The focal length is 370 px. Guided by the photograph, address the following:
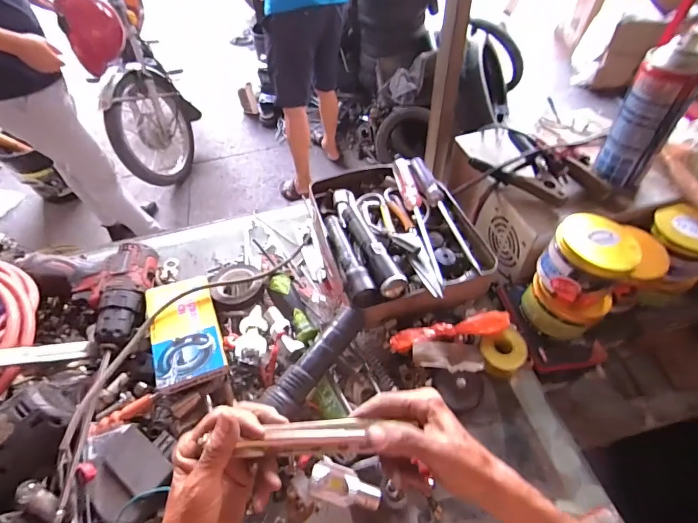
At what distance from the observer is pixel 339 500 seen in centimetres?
36.3

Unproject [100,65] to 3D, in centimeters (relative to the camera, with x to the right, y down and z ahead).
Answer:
(-92.8, -73.3, 144.1)

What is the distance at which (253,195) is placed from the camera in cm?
211.9

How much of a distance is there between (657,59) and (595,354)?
348mm

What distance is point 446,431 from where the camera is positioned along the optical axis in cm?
30.5

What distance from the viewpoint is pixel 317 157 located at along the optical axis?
2288 millimetres

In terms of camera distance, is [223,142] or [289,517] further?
[223,142]

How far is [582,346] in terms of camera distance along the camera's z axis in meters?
0.46

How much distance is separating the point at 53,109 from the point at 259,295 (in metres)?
1.33

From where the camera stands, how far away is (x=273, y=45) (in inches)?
60.30

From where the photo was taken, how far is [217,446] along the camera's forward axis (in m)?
0.29

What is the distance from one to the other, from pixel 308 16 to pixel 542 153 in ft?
4.32

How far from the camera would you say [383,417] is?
0.33m

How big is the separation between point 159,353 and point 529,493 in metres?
0.39

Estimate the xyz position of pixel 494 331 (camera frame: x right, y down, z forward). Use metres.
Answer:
(0.171, 0.082, 0.433)

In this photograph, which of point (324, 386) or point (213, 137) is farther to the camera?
point (213, 137)

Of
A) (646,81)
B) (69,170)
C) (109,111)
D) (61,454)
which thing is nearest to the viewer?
(61,454)

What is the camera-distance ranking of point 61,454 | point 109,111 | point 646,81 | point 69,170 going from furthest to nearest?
point 109,111
point 69,170
point 646,81
point 61,454

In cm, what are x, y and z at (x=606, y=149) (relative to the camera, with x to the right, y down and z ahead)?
(34.4, -15.0, 49.3)

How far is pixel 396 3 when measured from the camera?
6.650ft

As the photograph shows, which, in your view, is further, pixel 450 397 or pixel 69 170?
pixel 69 170

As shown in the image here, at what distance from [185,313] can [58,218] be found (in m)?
2.12

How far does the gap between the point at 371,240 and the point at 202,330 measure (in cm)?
23.1
